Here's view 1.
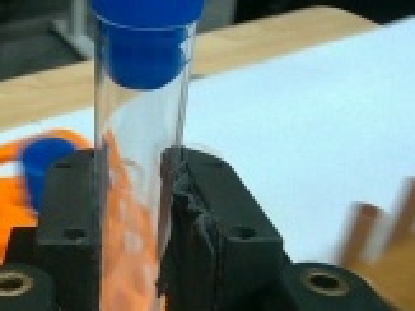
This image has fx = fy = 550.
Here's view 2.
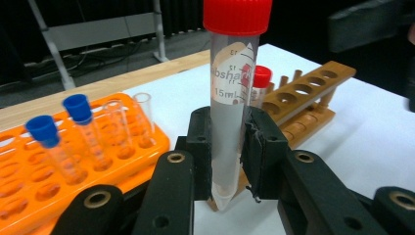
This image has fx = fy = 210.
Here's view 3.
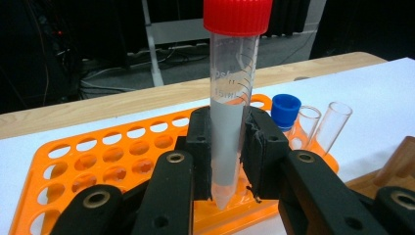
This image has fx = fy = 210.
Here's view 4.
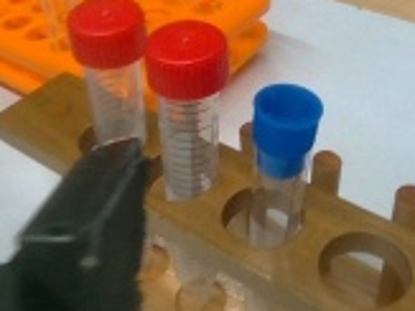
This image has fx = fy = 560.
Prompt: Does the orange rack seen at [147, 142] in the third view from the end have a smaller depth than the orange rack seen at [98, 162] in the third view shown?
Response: nope

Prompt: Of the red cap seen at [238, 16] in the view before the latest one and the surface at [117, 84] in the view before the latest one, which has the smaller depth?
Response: the red cap seen at [238, 16] in the view before the latest one

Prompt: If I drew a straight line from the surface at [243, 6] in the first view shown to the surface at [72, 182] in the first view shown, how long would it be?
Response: 1559mm

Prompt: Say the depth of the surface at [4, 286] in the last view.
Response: 66mm

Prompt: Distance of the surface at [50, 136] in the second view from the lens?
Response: 145mm

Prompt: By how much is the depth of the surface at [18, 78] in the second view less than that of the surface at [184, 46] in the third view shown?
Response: 824mm

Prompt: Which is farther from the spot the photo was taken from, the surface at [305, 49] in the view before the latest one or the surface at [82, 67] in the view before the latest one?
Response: the surface at [305, 49] in the view before the latest one

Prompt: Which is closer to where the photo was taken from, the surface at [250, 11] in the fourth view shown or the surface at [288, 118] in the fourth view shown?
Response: the surface at [288, 118] in the fourth view shown

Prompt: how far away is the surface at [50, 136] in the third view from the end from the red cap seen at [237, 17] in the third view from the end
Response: 152mm

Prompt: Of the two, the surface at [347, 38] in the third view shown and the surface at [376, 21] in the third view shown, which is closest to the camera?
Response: the surface at [376, 21] in the third view shown

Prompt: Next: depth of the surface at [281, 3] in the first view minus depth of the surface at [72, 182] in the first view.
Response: 1403mm

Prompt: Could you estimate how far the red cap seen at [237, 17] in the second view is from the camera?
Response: 54mm

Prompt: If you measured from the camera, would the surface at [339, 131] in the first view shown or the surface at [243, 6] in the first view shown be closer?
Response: the surface at [339, 131] in the first view shown

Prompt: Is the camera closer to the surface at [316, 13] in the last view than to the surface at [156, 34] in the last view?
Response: nope

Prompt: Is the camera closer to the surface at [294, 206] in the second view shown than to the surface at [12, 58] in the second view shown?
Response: yep

